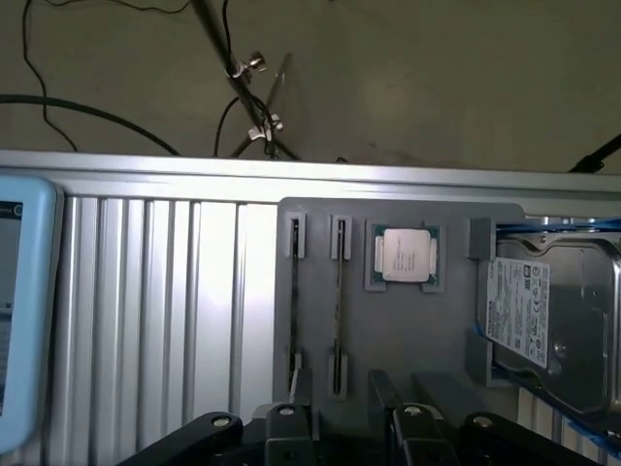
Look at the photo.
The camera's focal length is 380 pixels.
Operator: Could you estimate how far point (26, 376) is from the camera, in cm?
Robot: approximately 28.8 cm
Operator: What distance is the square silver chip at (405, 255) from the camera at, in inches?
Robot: approximately 12.0 in
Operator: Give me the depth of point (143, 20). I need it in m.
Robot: approximately 1.190 m
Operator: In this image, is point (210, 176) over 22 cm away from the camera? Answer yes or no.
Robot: yes
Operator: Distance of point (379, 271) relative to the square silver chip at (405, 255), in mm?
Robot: approximately 24 mm
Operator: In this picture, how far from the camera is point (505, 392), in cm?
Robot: approximately 32.1 cm
